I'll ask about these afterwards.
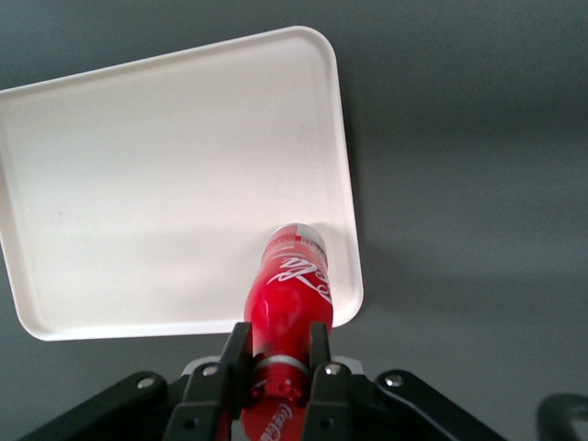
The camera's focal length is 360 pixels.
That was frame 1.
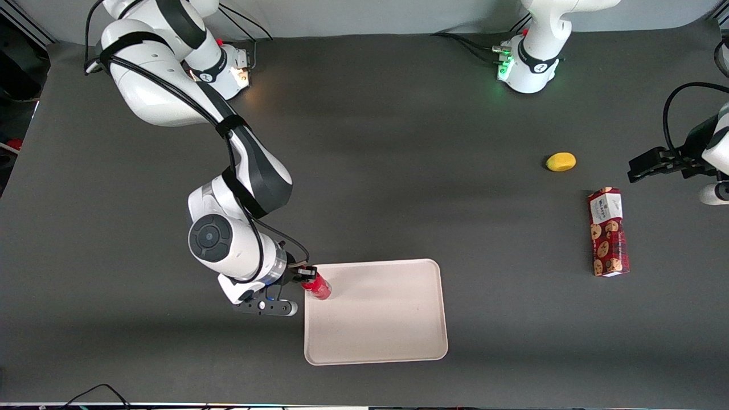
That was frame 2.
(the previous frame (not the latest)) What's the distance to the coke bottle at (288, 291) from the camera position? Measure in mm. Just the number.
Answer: 180
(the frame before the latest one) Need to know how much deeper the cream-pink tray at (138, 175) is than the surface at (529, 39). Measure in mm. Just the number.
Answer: 69
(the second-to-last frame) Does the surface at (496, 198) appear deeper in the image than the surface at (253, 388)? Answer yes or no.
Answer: Yes.
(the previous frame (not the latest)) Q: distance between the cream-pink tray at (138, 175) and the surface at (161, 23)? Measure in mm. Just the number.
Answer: 142
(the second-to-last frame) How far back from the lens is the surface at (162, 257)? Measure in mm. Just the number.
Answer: 354
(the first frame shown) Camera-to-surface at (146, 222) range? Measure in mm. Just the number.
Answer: 352
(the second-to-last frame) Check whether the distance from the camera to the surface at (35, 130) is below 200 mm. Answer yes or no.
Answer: No.
